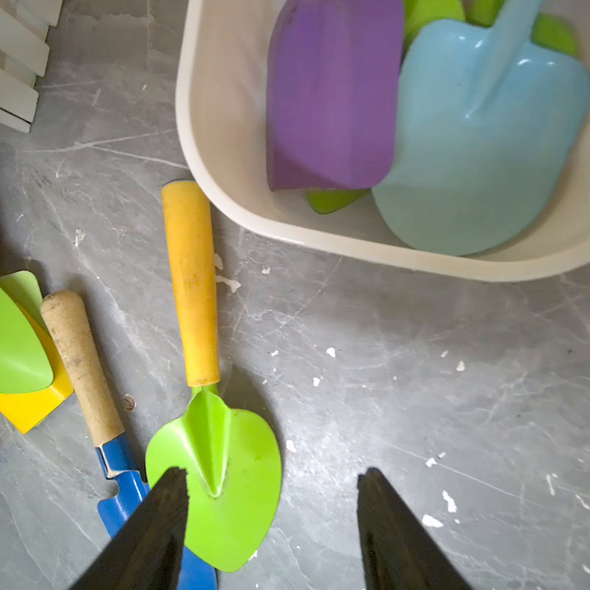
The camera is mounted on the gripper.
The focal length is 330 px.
Which way the pale wooden handle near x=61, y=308 moves to reach the light blue shovel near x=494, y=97, left or right in the image: right.
The answer for where the pale wooden handle is vertically in the image relative to the light blue shovel is down.
